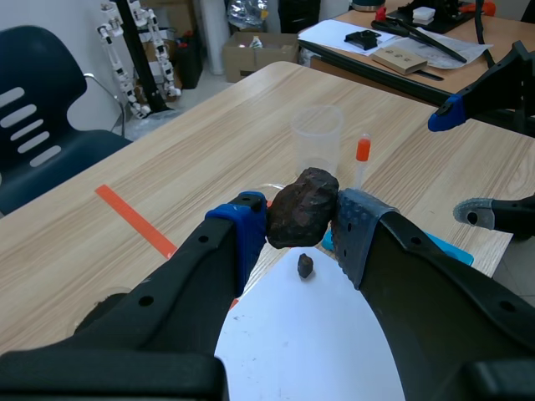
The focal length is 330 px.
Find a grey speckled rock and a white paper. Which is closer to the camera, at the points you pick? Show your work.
Grey speckled rock: pixel (302, 210), depth: about 14.4 cm
White paper: pixel (329, 32), depth: about 88.8 cm
Compare the depths: 14.4 < 88.8
Answer: grey speckled rock
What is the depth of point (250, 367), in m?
0.334
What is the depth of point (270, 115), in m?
0.645
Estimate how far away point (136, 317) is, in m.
0.073
